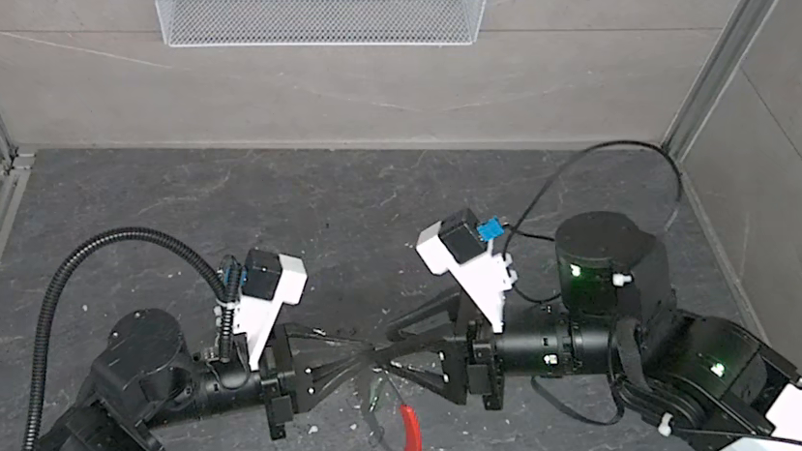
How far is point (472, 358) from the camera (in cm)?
52.9
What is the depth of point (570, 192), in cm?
117.2
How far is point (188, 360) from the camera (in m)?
0.550
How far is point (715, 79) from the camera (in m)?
1.126
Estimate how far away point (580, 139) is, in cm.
124.9
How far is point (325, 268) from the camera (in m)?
1.073
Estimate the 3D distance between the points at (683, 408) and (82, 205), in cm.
93.7
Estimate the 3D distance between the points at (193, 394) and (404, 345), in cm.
17.6
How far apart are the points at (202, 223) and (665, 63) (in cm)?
78.4
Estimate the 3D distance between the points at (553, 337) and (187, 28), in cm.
66.4
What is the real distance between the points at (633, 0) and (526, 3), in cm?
15.9
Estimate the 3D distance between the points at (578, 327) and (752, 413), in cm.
12.1
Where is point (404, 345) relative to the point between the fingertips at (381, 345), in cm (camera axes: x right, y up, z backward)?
1.5, 0.7, 4.0
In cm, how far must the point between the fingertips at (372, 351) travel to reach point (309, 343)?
6.3
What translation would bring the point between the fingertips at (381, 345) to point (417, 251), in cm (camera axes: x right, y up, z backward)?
2.1, 8.5, 6.2
